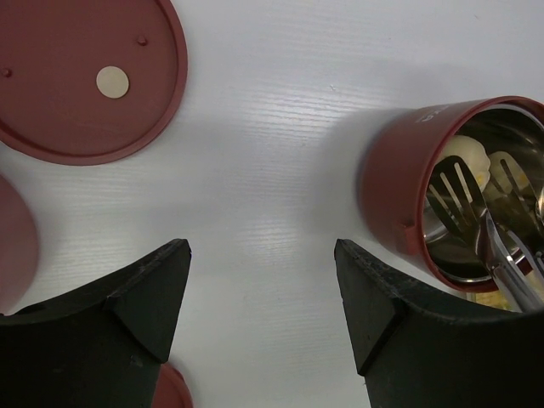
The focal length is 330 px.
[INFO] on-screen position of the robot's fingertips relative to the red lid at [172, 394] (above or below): above
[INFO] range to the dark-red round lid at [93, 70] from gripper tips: 178mm
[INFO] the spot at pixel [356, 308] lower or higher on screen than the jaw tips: lower
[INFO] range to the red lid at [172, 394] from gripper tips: 222mm
